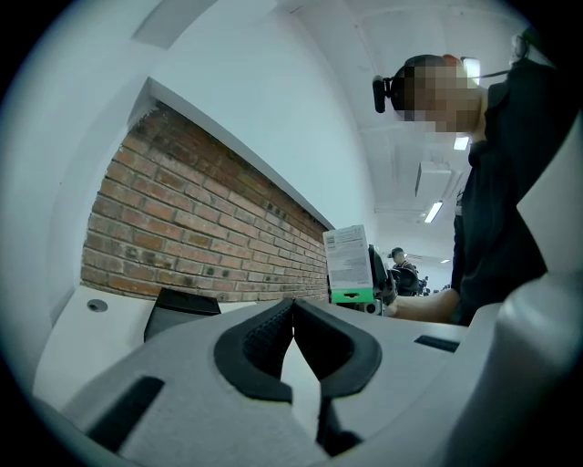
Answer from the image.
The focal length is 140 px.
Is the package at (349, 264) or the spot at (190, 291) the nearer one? The package at (349, 264)
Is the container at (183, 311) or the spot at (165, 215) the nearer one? The container at (183, 311)
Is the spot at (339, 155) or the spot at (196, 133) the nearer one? The spot at (196, 133)
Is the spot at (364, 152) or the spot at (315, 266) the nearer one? The spot at (315, 266)
